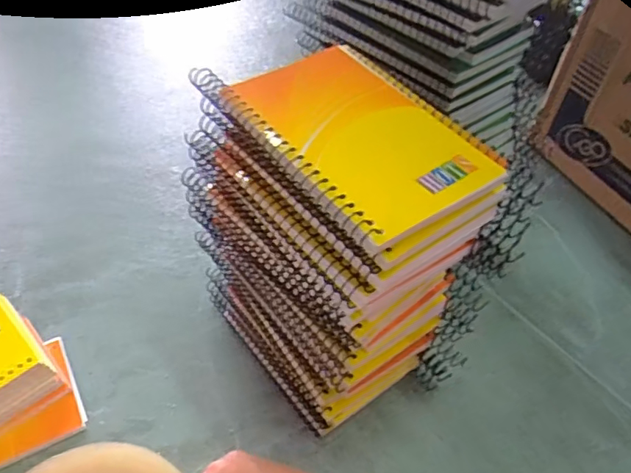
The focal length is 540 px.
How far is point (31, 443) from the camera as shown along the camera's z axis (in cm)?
37.4

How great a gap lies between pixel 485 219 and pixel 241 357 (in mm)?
228

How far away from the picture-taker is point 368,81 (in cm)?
29.7

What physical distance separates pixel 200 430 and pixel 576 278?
34.2 centimetres

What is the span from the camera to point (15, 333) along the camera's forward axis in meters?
0.370

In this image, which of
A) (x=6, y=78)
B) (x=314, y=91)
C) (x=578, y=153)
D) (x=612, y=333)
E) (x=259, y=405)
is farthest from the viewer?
(x=6, y=78)

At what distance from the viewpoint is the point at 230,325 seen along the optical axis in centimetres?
43.8

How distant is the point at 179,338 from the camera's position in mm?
430

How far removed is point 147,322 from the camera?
441 mm

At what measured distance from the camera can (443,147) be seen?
0.863 feet

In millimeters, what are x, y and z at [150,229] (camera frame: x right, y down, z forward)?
(-160, -7, 521)

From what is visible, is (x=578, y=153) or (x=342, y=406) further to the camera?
(x=578, y=153)

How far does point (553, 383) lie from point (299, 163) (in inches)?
11.35

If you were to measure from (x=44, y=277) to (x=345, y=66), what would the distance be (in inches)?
13.16

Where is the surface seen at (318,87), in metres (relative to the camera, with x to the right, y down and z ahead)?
(0.001, -0.081, 0.293)

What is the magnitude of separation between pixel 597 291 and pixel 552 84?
0.755 feet

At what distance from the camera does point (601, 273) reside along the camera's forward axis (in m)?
0.484

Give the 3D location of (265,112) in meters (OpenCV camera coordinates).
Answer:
(-0.025, -0.064, 0.276)

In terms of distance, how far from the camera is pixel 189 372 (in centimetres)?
41.2

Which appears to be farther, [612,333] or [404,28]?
[612,333]

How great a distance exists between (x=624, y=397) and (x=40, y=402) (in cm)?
43.5

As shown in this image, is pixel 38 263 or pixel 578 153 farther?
pixel 578 153

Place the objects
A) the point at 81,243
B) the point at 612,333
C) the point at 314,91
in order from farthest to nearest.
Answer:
1. the point at 81,243
2. the point at 612,333
3. the point at 314,91
